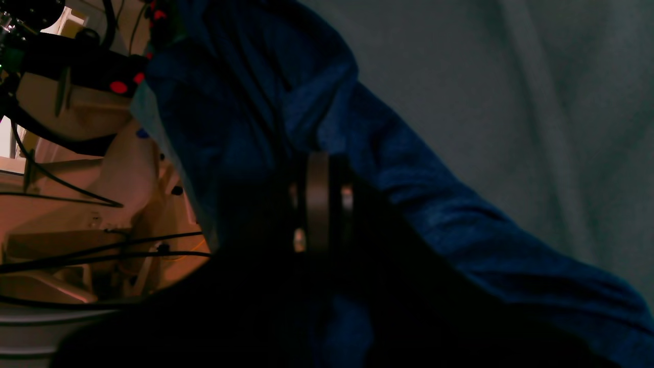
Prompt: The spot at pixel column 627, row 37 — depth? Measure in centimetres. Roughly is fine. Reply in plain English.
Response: The spot at pixel column 627, row 37 sits about 12 centimeters away.

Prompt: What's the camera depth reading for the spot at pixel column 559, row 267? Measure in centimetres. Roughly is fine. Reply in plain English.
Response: About 12 centimeters from the camera.

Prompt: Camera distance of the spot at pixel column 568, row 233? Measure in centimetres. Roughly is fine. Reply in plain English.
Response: About 12 centimeters from the camera.

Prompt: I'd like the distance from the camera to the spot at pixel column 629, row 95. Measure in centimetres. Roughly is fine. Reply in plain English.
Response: Close to 12 centimeters.

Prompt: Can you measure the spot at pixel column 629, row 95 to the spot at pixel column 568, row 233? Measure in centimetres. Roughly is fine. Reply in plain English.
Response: Approximately 6 centimeters.

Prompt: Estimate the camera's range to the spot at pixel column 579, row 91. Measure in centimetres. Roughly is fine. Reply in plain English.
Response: 13 centimeters, roughly.

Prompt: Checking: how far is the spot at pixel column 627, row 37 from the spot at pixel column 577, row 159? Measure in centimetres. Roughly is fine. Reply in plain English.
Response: Roughly 6 centimeters in a straight line.

